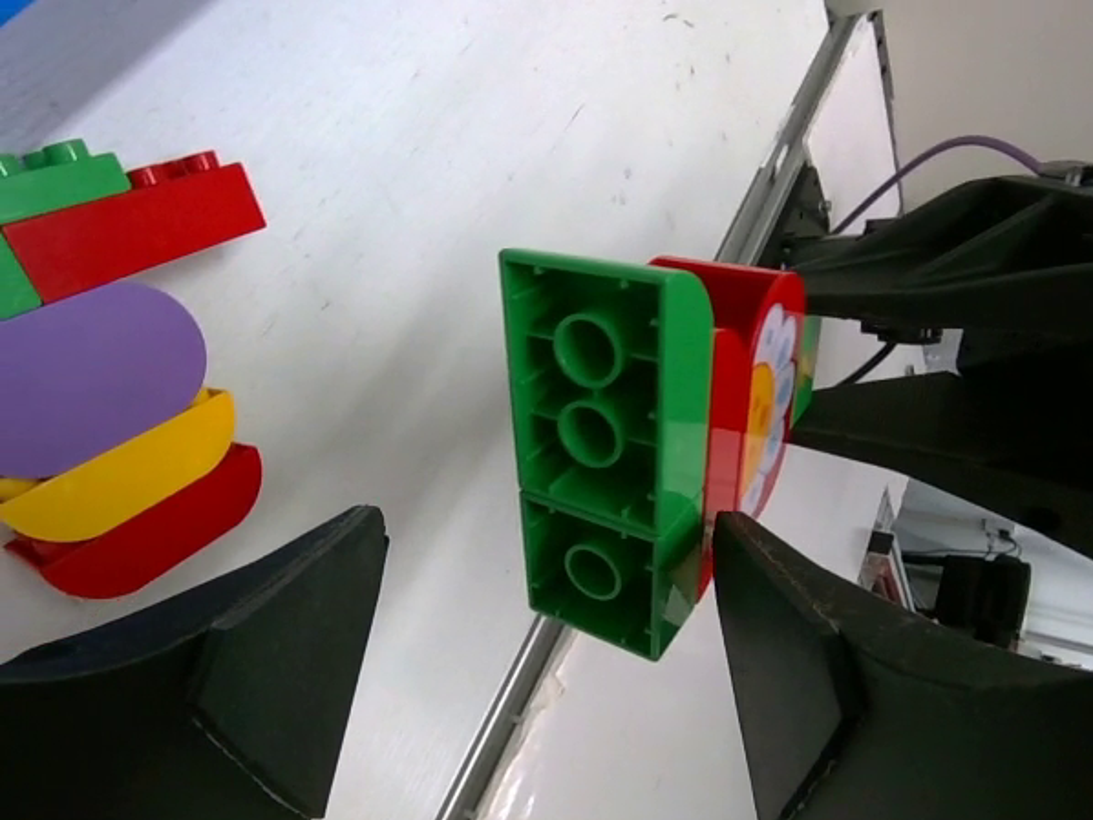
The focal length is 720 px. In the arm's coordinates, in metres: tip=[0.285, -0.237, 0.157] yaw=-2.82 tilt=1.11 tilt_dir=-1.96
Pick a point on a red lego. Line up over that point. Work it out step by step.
Red lego: pixel (189, 205)
Where the gripper would land: (545, 525)
Gap right in the image ≈ -0.017 m
Gap up in the image ≈ 0.075 m
Image right, in the arm's axes = (cos(yaw), sin(yaw)) = (cos(-2.82), sin(-2.82)) = (-0.949, -0.316)
Image up, in the arm's axes = (-sin(yaw), cos(yaw)) = (0.316, -0.949)
Move = gap right × image right + gap up × image up = -0.017 × (-0.949, -0.316) + 0.075 × (0.316, -0.949) = (0.040, -0.066) m
New position = tip + move = (0.285, -0.237) + (0.040, -0.066) = (0.325, -0.303) m
Length of the move = √(0.040² + (-0.066)²) = 0.077 m
Lined up before moving (within 0.02 m)? 0.077 ≥ 0.02, so no
